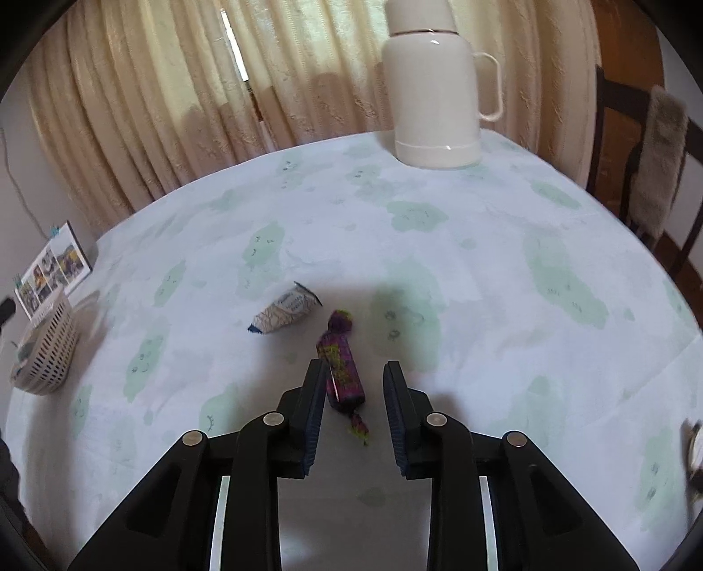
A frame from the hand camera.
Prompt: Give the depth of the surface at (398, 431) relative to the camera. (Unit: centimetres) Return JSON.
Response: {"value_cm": 7.7}

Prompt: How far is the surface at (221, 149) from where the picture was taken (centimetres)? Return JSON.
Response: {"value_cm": 71.2}

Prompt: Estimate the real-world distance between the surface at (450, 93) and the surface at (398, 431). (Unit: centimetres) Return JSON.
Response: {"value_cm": 33.4}

